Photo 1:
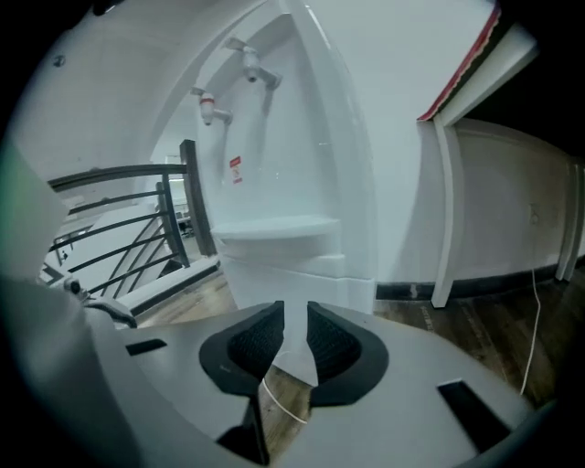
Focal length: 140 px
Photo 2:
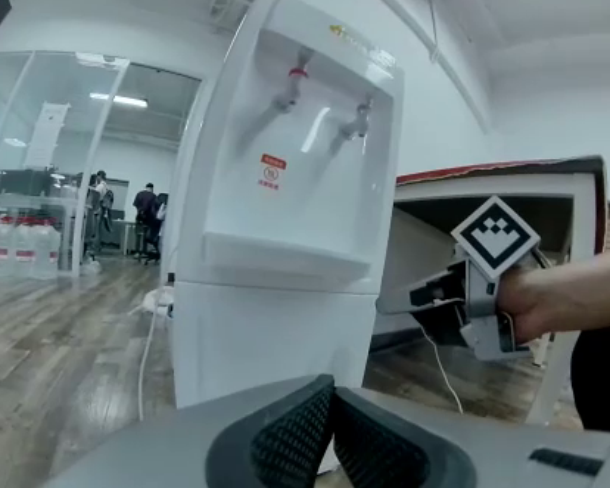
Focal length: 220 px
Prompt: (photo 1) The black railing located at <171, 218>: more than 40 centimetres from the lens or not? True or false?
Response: True.

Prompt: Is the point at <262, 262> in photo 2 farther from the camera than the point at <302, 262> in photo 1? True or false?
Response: True.

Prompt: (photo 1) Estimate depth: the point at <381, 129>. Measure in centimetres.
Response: 36.9 centimetres.

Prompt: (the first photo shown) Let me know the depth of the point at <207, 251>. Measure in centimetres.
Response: 120.7 centimetres.

